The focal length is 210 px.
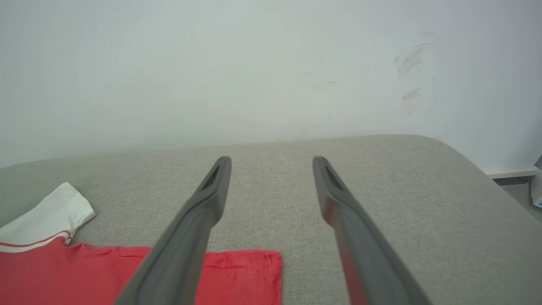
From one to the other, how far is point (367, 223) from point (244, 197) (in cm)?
24.6

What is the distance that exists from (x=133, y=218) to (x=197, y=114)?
13.78 inches

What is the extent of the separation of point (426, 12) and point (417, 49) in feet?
0.244

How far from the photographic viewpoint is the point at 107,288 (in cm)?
20.7

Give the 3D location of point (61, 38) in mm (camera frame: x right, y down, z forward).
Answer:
(-511, -275, 478)

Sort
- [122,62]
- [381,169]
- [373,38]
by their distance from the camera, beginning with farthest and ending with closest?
1. [122,62]
2. [373,38]
3. [381,169]

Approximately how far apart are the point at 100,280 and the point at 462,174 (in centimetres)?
50.3

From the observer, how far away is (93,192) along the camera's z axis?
1.149 feet

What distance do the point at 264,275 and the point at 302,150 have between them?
243 millimetres

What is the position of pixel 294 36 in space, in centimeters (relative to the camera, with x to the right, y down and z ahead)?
(5.5, -25.8, 46.3)

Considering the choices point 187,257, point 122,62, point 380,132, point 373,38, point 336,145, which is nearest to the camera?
point 187,257

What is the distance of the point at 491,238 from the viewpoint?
0.223 meters

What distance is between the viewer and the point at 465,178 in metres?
0.306

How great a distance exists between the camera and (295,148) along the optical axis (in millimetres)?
415

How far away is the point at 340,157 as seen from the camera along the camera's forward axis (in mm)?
368

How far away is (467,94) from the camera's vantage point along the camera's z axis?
518 millimetres

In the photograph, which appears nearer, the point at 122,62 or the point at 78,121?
the point at 122,62

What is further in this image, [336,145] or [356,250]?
[336,145]

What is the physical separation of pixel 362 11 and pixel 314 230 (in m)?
0.459

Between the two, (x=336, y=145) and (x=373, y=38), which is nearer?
(x=336, y=145)

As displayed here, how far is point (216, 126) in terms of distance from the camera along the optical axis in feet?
1.957

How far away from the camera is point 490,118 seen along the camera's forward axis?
0.551 m

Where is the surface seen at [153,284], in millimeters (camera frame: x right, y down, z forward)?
(-30, 34, 52)
